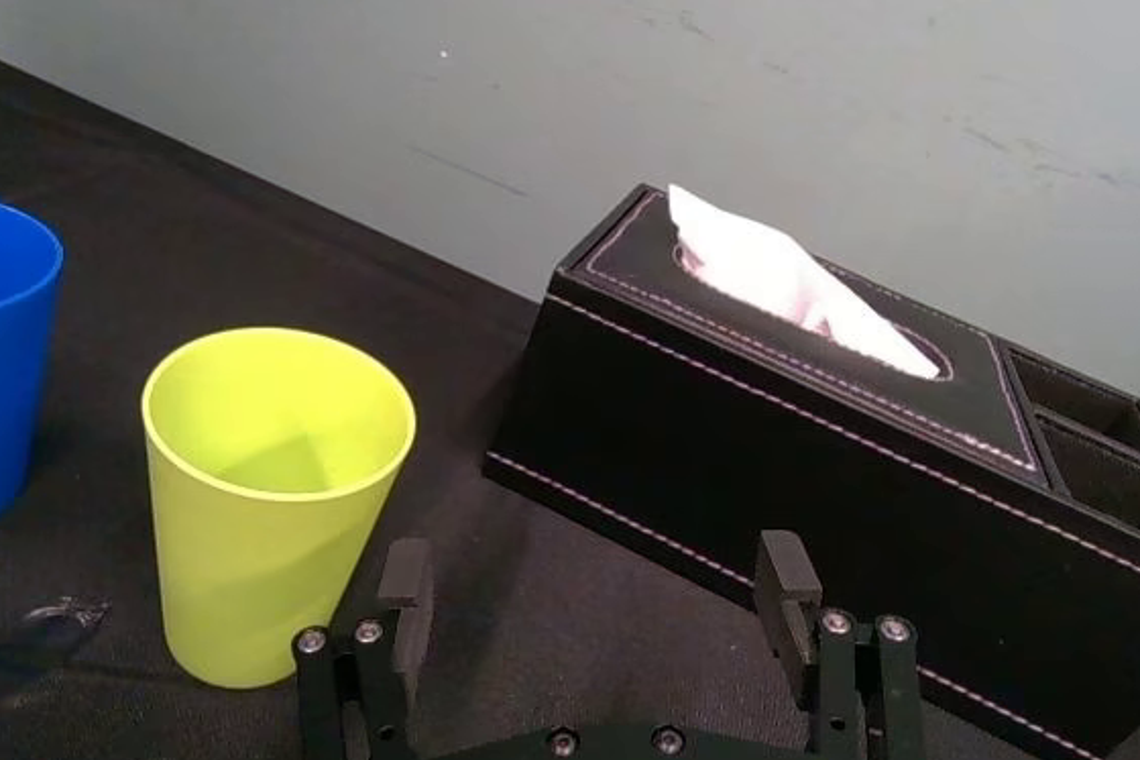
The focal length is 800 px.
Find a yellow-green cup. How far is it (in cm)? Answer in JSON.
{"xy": [279, 428], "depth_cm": 22.7}
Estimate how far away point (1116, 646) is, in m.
0.248
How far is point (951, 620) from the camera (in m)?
0.267
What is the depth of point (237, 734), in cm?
20.4
